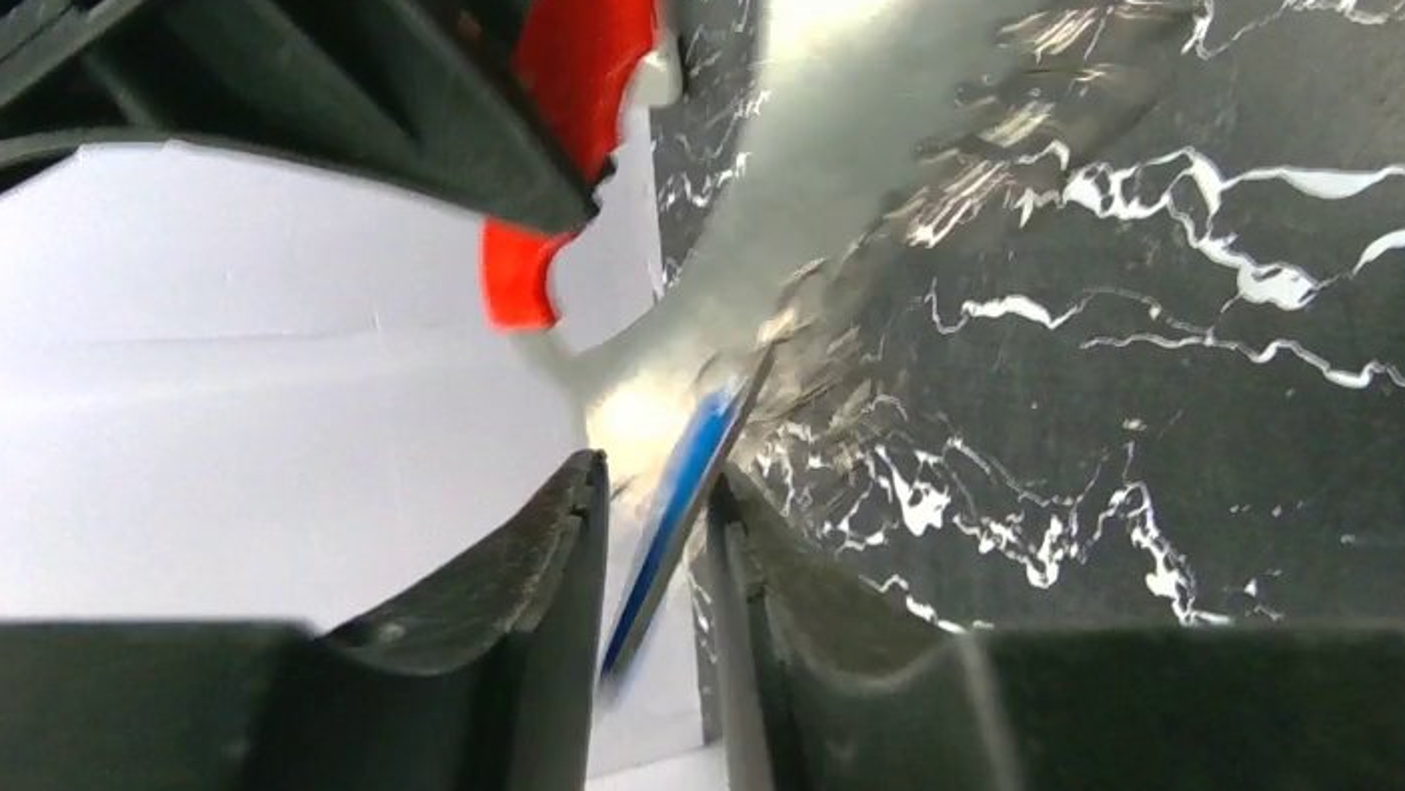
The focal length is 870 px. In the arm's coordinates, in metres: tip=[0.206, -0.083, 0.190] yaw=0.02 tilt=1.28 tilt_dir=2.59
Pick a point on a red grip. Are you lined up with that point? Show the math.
Red grip: pixel (585, 41)
Spot straight below the gripper: (1359, 362)
Gap right in the image ≈ -0.044 m
Gap up in the image ≈ 0.071 m
Image right, in the arm's axes = (cos(yaw), sin(yaw)) = (cos(0.02), sin(0.02)) = (1.000, 0.020)
Image up, in the arm's axes = (-sin(yaw), cos(yaw)) = (-0.020, 1.000)
Move = gap right × image right + gap up × image up = -0.044 × (1.000, 0.020) + 0.071 × (-0.020, 1.000) = (-0.045, 0.070) m
New position = tip + move = (0.206, -0.083) + (-0.045, 0.070) = (0.161, -0.013) m
Length of the move = √((-0.045)² + 0.070²) = 0.083 m
Lined up (within 0.02 m)? 0.083 ≥ 0.02, so no
